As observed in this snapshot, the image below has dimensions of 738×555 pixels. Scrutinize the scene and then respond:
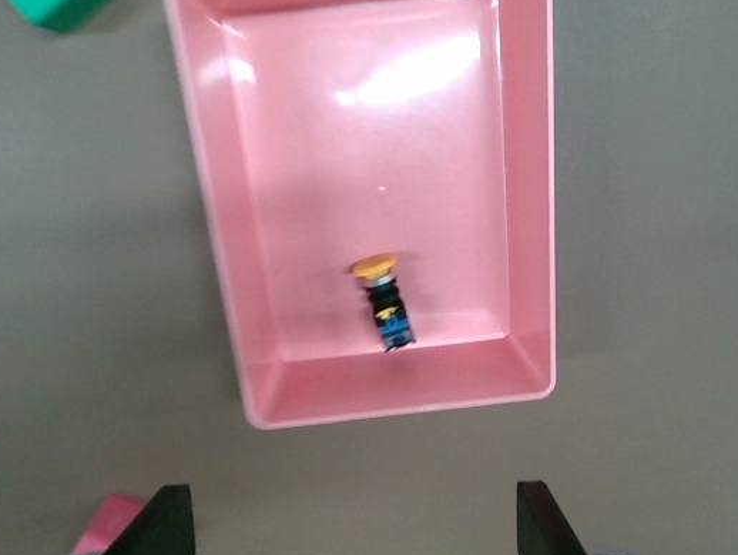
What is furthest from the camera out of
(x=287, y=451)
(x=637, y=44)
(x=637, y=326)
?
(x=287, y=451)

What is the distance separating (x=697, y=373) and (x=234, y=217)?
1.522 ft

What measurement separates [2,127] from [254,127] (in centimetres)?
20.4

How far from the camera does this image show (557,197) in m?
0.481

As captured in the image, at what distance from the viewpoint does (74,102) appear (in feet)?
1.500

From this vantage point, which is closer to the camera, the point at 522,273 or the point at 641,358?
the point at 522,273

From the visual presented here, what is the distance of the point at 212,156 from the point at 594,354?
0.388 metres

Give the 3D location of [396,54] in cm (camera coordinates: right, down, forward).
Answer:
(2.3, -17.9, 44.8)

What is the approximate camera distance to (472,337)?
51.9 cm

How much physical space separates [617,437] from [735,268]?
200mm

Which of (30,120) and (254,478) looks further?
(254,478)

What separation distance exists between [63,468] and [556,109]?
1.897 feet

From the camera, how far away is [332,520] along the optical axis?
1.892 feet

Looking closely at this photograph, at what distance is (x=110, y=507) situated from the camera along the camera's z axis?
551 mm

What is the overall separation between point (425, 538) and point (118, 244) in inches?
16.85

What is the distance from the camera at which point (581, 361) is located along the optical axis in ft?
1.727

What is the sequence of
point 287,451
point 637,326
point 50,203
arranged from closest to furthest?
point 50,203 < point 637,326 < point 287,451

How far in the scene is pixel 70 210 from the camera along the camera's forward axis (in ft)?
1.582

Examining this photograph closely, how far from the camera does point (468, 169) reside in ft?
1.555

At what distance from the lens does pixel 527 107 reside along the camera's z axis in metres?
0.406

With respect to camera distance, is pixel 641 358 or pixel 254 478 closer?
pixel 641 358

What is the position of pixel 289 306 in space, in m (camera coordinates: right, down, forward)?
(-0.072, 0.026, 0.511)

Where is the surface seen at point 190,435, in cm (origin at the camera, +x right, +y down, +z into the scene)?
(-17.6, 15.6, 54.6)
